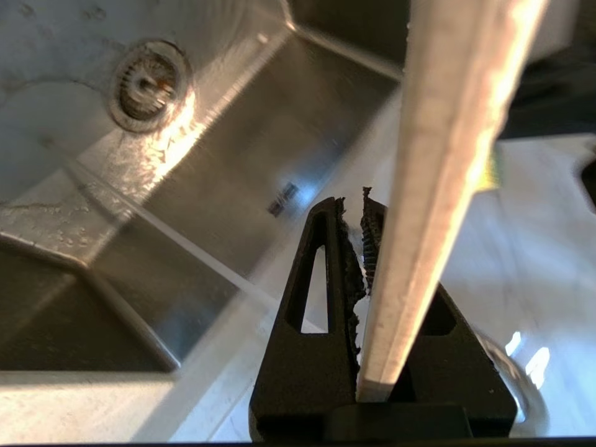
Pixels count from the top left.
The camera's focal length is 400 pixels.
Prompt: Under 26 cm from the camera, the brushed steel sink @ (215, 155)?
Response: No.

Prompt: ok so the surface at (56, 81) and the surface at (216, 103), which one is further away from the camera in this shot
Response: The surface at (216, 103).

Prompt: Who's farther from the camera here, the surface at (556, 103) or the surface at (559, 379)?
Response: The surface at (559, 379).

